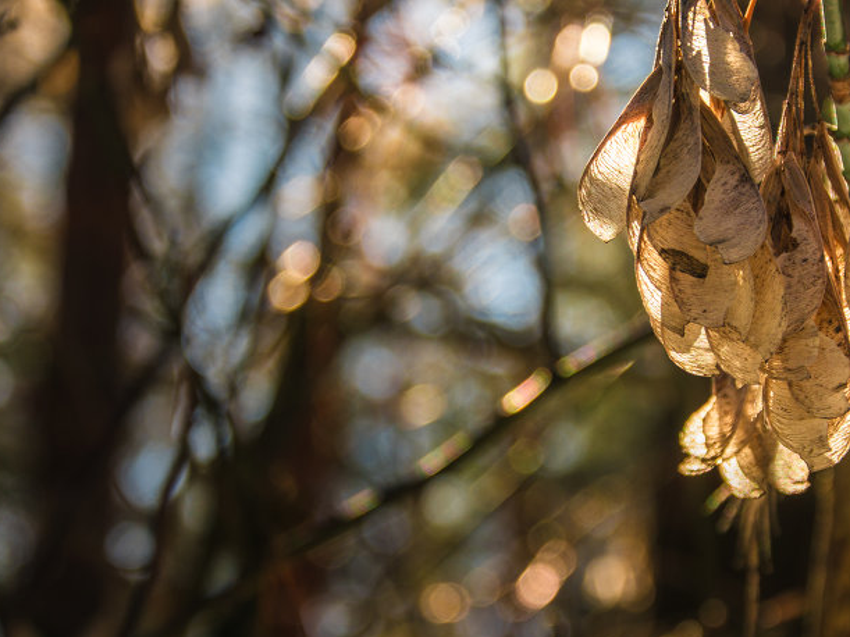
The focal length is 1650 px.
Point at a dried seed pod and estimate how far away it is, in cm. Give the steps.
Pixel: (618, 162)
Endpoints: (591, 231), (657, 68)
Apparent size = sqrt((657 - 591)**2 + (231 - 68)**2) = 176 px
Physical size ~ 3.4 cm
Distance = focal length * physical size / apparent size = 1650 * 3.4 / 176 = 31.9 cm
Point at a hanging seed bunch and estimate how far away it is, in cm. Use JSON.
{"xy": [827, 289], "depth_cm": 33.7}
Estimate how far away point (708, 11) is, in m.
0.32
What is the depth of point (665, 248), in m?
0.32
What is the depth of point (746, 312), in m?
0.32
